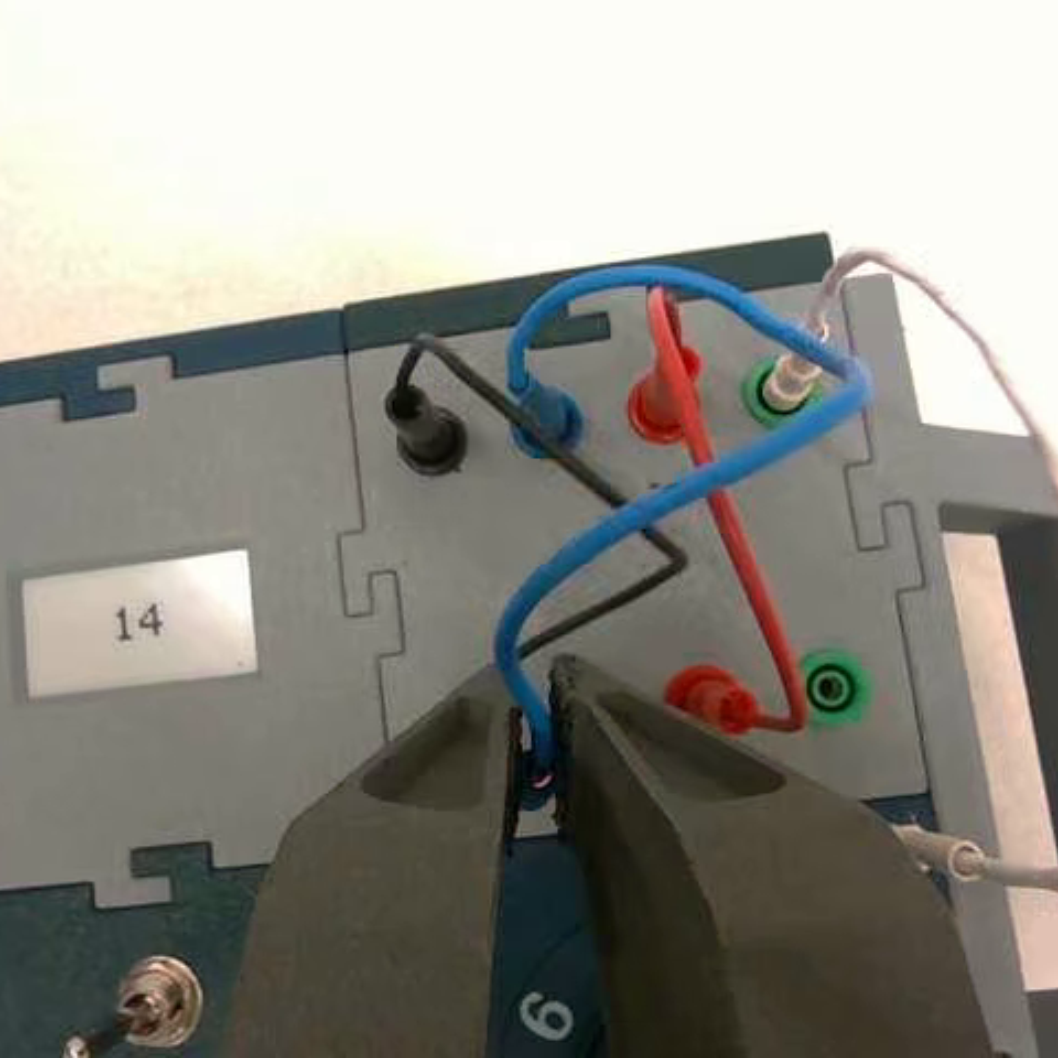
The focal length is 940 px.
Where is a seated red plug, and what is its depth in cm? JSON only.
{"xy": [710, 697], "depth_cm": 17.4}
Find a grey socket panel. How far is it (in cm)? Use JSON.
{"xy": [435, 596], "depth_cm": 18.6}
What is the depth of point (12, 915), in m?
0.19
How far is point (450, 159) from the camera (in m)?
0.28
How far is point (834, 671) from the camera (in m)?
0.17
